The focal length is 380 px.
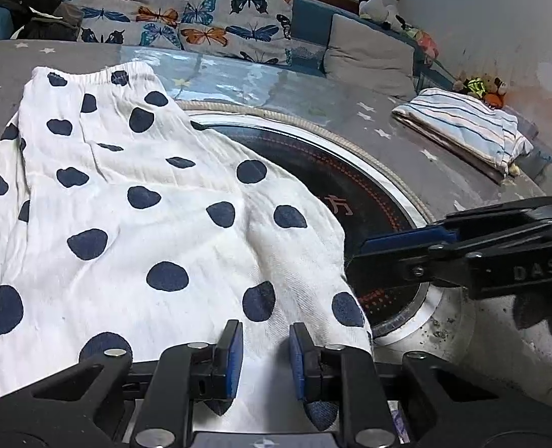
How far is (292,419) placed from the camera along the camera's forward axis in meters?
0.136

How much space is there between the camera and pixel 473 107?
1.898 feet

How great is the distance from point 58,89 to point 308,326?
10.13 inches

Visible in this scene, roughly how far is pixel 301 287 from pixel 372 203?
6.45 inches

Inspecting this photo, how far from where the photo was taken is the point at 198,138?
27.0cm

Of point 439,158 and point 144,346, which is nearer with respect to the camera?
point 144,346

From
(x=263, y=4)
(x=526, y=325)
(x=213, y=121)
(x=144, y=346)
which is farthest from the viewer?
(x=263, y=4)

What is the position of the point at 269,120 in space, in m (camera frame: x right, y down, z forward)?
(-0.006, -0.107, 0.378)

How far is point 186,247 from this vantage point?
18.7 centimetres

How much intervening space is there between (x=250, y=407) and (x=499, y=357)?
18.3 centimetres

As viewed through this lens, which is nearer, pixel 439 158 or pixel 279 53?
pixel 439 158

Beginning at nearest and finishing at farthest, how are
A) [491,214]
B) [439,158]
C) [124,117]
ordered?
[491,214] < [124,117] < [439,158]

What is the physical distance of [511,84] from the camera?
178.8cm

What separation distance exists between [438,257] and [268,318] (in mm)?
83

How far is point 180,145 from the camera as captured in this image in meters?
0.266

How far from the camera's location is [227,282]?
0.587ft

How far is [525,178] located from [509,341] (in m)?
0.543

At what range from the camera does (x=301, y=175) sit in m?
0.309

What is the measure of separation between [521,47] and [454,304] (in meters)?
2.247

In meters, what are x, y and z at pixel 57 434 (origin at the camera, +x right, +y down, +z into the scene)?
(-0.038, 0.037, 0.050)

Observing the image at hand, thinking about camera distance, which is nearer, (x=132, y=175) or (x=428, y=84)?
(x=132, y=175)

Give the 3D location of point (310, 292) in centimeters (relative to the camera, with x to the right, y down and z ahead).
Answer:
(1.6, 3.2, 17.3)

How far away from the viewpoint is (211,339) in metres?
0.149
